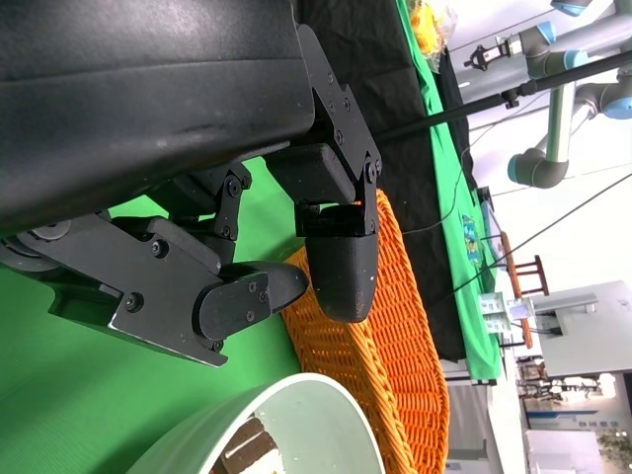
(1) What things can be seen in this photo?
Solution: A black gripper, an orange basket, a pale round container with something brown and white inside, green cloth, black cloth, and robot arms in the background.
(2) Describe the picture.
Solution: A black robotic gripper hangs over a green surface beside a basket and a pale container, with a bright room and robot arms behind, all seen at a tilted angle.
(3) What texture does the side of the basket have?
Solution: A woven, wicker-like texture
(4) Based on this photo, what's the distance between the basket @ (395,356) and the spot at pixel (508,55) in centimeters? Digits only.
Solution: 141.2
